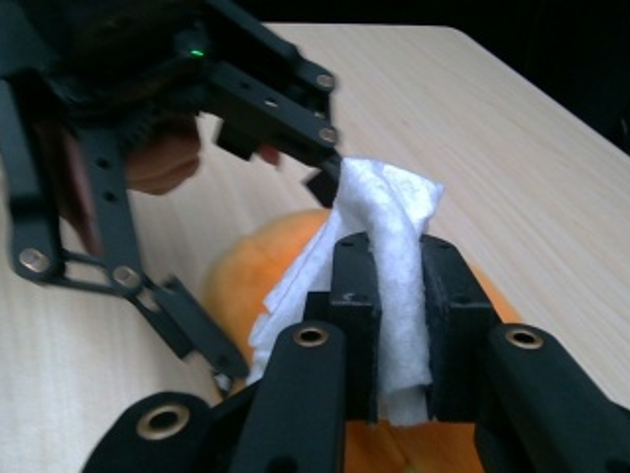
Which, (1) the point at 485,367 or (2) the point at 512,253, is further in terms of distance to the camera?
(2) the point at 512,253

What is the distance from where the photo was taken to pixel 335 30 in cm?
55.5

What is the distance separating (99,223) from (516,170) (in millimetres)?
385

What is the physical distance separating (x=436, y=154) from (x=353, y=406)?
1.173 feet

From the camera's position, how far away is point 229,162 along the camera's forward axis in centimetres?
33.7

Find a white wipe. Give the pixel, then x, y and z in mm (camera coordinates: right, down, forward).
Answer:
(388, 207), at (17, -6, 95)

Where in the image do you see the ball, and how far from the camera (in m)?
(256, 267), 0.118 m

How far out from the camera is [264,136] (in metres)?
0.16

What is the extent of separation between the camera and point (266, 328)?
0.336 feet

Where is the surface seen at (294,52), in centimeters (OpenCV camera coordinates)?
(-0.7, -6.7, 15.7)

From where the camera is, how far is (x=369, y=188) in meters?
0.10

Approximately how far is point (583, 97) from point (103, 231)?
65.48 inches

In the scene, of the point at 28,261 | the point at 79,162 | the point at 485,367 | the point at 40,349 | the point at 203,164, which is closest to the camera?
the point at 485,367

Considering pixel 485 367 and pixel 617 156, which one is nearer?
pixel 485 367

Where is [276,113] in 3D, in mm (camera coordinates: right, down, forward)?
(-13, -43, 153)

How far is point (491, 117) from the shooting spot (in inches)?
18.51

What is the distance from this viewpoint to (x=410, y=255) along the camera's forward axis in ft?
0.29

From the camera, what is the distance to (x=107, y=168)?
0.13 metres

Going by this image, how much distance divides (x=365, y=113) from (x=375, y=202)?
0.35 m
